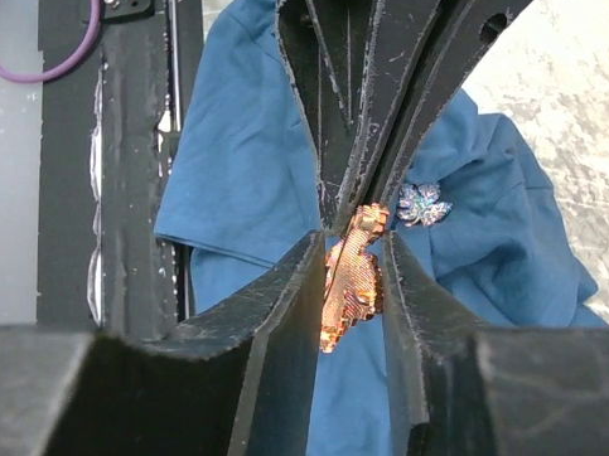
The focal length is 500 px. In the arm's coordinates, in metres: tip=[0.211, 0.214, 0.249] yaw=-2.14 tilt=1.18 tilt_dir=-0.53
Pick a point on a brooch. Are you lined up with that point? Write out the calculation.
Brooch: at (420, 207)
Spot straight below the gripper: (352, 243)
Gap right in the picture ≈ 0.023 m
Gap up in the picture ≈ 0.064 m
Picture right, in the arm's axes = (cos(yaw), sin(yaw)) = (cos(-2.14), sin(-2.14)) = (-0.539, -0.842)
Picture up, in the arm's axes = (-sin(yaw), cos(yaw)) = (0.842, -0.539)
Move = gap right · picture right + gap up · picture up = 0.023 · (-0.539, -0.842) + 0.064 · (0.842, -0.539) = (0.041, -0.054) m
Target = tip + move = (0.211, 0.214) + (0.041, -0.054) = (0.252, 0.160) m
Length of the move = √(0.041² + (-0.054)²) = 0.068 m
Lined up (within 0.02 m)? 0.068 ≥ 0.02, so no
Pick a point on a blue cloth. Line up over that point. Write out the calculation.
Blue cloth: at (238, 203)
Spot straight below the gripper: (352, 243)
Gap right in the picture ≈ -0.119 m
Gap up in the picture ≈ 0.073 m
Picture right, in the arm's axes = (cos(yaw), sin(yaw)) = (cos(-2.14), sin(-2.14)) = (-0.539, -0.842)
Picture up, in the arm's axes = (-sin(yaw), cos(yaw)) = (0.842, -0.539)
Move = gap right · picture right + gap up · picture up = -0.119 · (-0.539, -0.842) + 0.073 · (0.842, -0.539) = (0.126, 0.061) m
Target = tip + move = (0.211, 0.214) + (0.126, 0.061) = (0.337, 0.275) m
Length of the move = √(0.126² + 0.061²) = 0.140 m
Already lined up (within 0.02 m)? 0.140 ≥ 0.02, so no
